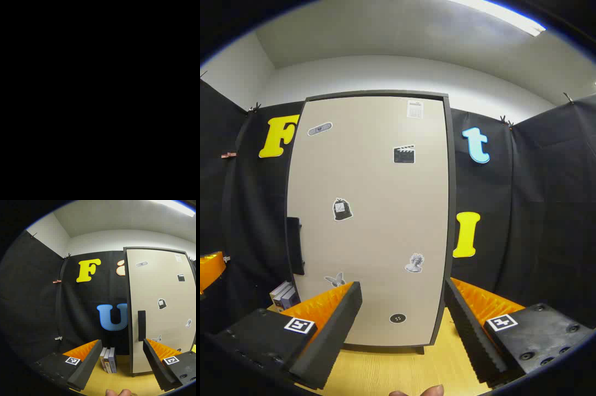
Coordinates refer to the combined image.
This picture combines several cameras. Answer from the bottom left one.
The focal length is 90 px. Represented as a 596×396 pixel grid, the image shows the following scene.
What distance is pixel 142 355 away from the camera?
0.294 meters

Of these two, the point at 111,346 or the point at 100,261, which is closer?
the point at 111,346

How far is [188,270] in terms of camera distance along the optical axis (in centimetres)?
23.8

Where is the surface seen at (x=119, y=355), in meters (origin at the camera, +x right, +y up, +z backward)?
(0.182, -0.709, -0.731)

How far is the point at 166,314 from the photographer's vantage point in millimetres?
276

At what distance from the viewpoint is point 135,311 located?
328mm

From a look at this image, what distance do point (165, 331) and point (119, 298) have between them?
1.880ft

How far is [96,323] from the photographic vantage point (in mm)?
841

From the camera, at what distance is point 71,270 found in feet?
3.191

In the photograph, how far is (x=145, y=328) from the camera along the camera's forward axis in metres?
0.292

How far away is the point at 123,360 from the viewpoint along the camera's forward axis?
61.6 cm

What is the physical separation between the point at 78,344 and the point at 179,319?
1.000 m

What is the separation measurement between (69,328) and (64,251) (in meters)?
1.263

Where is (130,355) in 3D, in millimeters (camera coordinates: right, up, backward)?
(133, -324, -318)

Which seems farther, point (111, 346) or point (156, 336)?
point (111, 346)

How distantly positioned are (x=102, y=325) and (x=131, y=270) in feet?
2.163

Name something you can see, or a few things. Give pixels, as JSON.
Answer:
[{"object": "light wooden tabletop", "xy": [122, 384]}, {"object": "black cloth wall", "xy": [30, 309]}]

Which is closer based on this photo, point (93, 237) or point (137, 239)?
point (137, 239)
